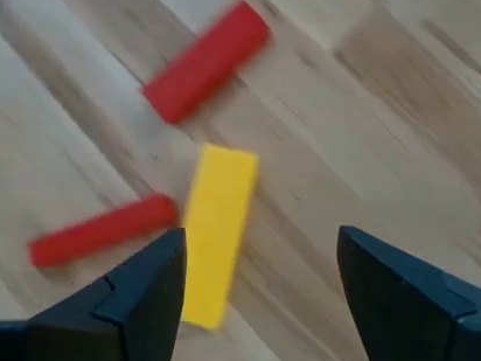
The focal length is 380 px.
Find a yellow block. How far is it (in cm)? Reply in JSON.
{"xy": [227, 168], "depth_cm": 19.6}
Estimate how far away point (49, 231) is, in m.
0.224
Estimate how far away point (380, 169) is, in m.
0.201
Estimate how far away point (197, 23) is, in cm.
22.6
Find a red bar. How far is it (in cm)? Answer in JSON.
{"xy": [197, 73], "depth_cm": 20.6}
